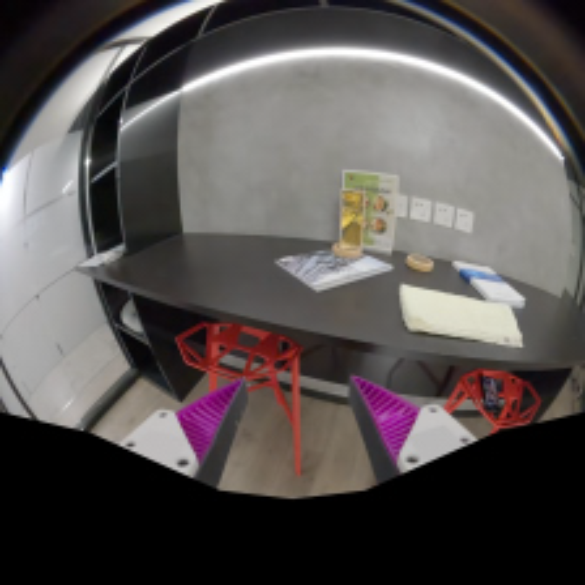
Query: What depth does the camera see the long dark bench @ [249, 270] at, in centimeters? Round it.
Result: 68 cm
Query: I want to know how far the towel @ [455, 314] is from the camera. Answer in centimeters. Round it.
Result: 42 cm
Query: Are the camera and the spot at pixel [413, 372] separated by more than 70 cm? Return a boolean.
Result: True
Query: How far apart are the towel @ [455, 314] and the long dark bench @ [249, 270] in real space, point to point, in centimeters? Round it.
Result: 58 cm
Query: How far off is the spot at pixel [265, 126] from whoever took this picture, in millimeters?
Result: 808 mm
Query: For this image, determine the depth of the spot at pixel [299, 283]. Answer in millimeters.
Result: 599 mm
